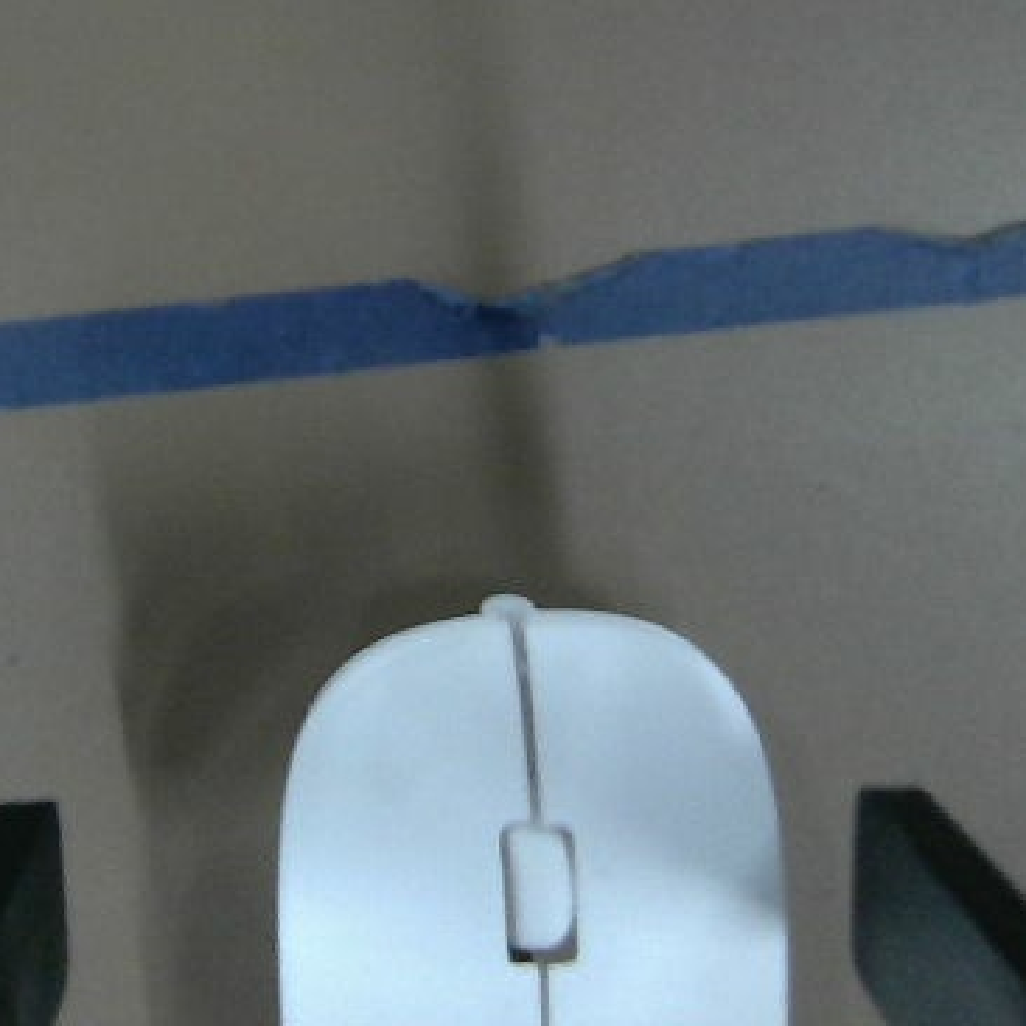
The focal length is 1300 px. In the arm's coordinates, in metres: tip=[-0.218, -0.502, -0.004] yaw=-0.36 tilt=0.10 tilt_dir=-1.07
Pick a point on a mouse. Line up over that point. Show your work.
Mouse: pixel (531, 808)
Where the gripper would land: (449, 822)
Offset right in the image ≈ 0.007 m
Offset up in the image ≈ 0.010 m
Image right, in the arm's axes = (cos(yaw), sin(yaw)) = (cos(-0.36), sin(-0.36)) = (0.936, -0.352)
Image up, in the arm's axes = (-sin(yaw), cos(yaw)) = (0.352, 0.936)
Move = offset right * image right + offset up * image up = 0.007 * (0.936, -0.352) + 0.010 * (0.352, 0.936) = (0.010, 0.007) m
Target = tip + move = (-0.218, -0.502) + (0.010, 0.007) = (-0.208, -0.495) m
Length of the move = sqrt(0.010^2 + 0.007^2) = 0.012 m
Already lined up (within 0.02 m)? 0.012 < 0.02, so yes
